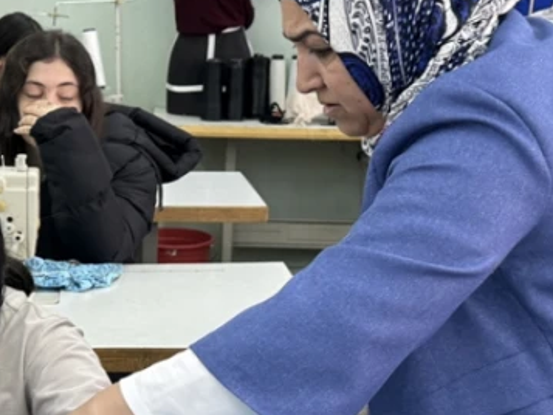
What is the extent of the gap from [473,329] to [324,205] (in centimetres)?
483

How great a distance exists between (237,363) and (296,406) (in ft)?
0.20

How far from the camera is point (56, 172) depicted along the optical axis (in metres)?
2.75

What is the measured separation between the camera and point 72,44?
299 centimetres

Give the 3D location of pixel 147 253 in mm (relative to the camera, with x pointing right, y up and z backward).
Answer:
(-347, -123, -3458)

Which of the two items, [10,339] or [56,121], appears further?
[56,121]

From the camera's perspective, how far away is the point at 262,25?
5.81m

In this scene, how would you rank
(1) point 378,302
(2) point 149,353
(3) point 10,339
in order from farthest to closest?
(2) point 149,353 → (3) point 10,339 → (1) point 378,302

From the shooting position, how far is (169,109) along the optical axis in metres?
5.56

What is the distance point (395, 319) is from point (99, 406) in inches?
10.9

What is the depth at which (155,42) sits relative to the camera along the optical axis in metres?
5.75

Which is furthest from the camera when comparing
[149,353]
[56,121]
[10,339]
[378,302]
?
[56,121]

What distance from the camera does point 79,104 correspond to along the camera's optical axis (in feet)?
9.71

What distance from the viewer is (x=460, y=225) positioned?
109 cm

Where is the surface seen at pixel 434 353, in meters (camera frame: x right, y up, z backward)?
(0.14, -0.13, -1.19)

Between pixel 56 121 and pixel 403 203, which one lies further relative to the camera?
pixel 56 121

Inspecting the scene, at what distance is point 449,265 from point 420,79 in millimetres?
232

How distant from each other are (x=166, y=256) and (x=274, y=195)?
6.84ft

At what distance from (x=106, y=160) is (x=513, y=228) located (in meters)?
1.88

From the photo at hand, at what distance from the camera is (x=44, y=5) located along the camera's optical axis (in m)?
5.64

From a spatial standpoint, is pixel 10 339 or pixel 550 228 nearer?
pixel 550 228

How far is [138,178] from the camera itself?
10.0 ft

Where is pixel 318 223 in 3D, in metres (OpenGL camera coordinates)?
(0.18, -0.08, -5.89)
